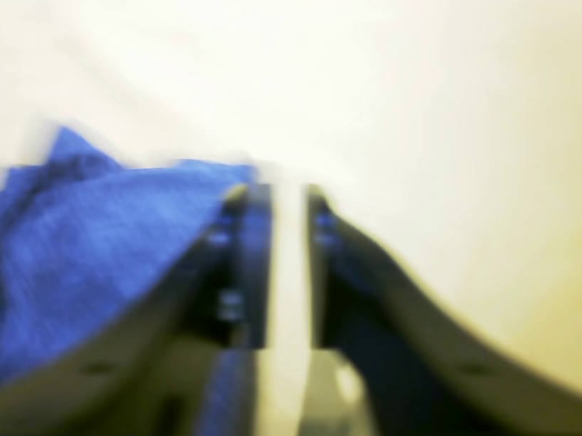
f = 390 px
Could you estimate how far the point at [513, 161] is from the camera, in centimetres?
19
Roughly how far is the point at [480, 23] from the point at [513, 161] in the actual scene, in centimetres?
8
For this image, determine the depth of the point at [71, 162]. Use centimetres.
25
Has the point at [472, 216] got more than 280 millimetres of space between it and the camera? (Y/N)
N
